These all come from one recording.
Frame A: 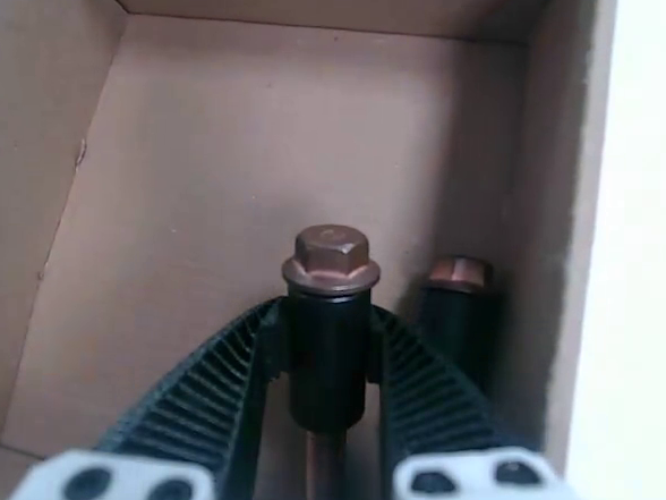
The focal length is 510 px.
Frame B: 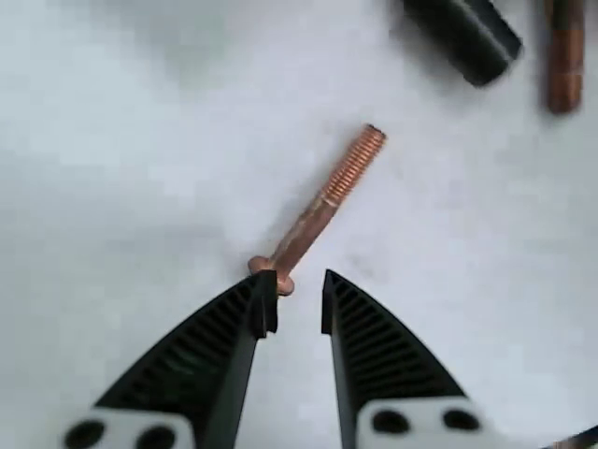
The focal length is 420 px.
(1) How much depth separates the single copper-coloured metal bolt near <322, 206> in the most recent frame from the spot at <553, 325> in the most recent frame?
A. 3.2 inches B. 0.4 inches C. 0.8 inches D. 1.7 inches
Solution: D
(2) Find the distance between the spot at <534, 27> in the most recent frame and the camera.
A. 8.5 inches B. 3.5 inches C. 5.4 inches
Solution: C
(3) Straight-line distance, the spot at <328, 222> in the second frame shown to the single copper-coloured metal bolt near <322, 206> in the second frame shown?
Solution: 0.3 inches
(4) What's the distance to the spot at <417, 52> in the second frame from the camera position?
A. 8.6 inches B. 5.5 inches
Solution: B
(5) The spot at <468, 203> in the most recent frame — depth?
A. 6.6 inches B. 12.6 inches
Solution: A
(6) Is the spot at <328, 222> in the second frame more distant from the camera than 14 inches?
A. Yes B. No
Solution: B
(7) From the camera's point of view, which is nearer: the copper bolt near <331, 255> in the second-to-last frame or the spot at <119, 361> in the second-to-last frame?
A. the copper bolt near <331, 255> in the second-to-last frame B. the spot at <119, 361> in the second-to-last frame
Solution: A
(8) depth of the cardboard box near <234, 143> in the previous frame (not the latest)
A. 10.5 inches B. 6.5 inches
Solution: B
